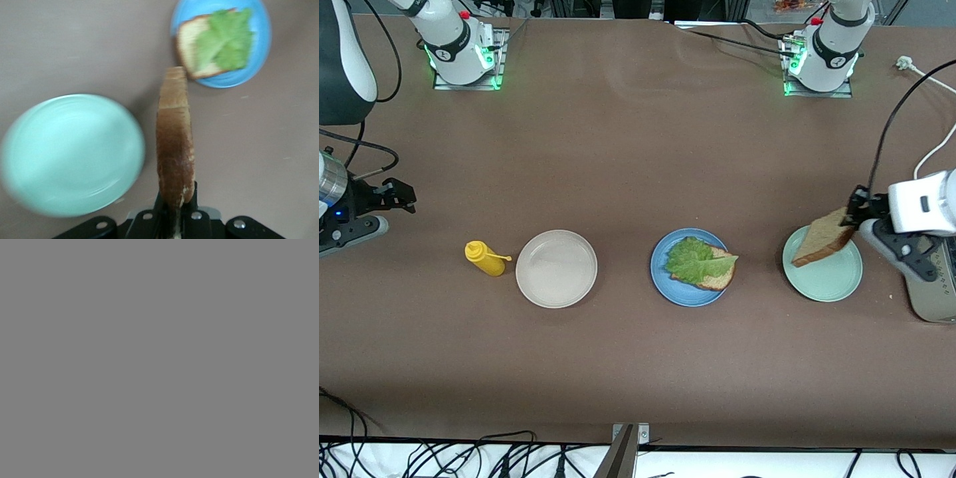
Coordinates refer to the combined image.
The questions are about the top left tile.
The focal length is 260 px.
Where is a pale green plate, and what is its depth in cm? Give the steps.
Position in the image: (69, 151)
Endpoints: (53, 97), (89, 213)
Span in the image = sqrt((89 - 53)**2 + (213 - 97)**2) = 121 px
Actual span ~ 20.5 cm
Distance = focal length * actual span / span in the image = 260 * 20.5 / 121 = 44.0 cm
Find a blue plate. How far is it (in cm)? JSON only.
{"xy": [252, 1], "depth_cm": 50.0}
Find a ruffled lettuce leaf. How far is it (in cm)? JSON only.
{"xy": [225, 39], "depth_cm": 44.8}
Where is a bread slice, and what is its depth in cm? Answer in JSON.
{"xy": [187, 48], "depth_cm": 43.7}
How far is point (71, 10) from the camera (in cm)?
41.2
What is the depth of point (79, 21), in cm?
41.8
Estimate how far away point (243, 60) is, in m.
0.48
